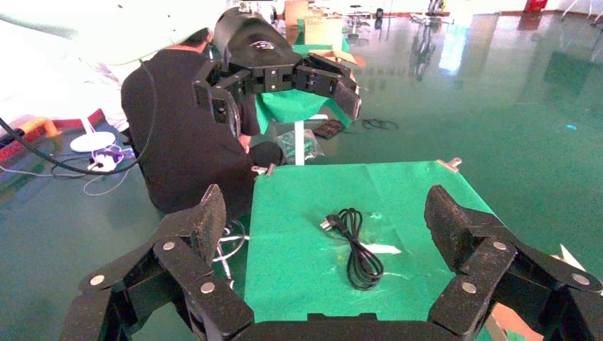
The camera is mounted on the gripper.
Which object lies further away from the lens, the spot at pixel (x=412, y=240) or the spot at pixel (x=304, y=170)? The spot at pixel (x=304, y=170).
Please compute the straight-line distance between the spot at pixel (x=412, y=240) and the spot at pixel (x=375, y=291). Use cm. 17.0 centimetres.
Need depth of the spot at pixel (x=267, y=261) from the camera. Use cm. 65.2 centimetres.
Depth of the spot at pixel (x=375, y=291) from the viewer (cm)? 58.5 centimetres.
